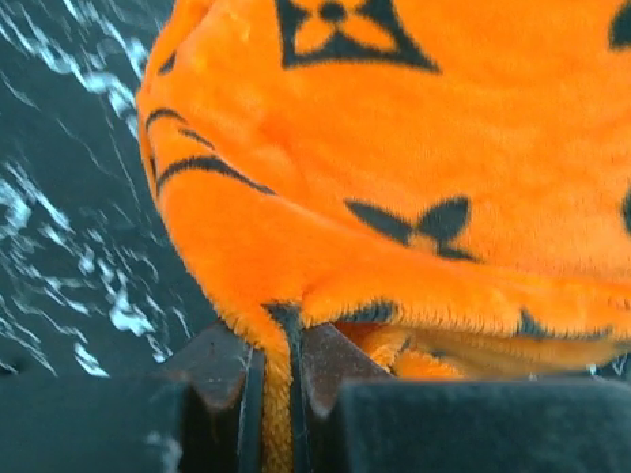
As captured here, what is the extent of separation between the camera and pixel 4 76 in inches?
18.60

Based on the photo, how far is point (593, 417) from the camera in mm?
33

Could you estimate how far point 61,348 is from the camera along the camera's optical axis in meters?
0.464

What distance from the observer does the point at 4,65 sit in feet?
1.552

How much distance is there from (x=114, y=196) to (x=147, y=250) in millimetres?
58

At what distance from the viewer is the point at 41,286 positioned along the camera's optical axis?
0.466 m

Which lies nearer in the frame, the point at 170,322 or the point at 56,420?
the point at 56,420

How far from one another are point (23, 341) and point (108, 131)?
204 millimetres

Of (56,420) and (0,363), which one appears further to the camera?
(0,363)

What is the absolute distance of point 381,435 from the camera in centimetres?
3.2

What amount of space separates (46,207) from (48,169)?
0.035 metres

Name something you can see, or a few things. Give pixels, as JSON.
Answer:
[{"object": "pillowcase", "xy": [457, 131]}]

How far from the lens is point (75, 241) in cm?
46.9

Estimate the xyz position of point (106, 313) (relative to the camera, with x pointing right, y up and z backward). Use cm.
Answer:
(-18.7, -6.9, -46.8)

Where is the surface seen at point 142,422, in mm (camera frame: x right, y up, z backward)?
(-11, -11, -33)

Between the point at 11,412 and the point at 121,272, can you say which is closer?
the point at 11,412

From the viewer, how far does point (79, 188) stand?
47.2 centimetres

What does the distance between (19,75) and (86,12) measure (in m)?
0.086
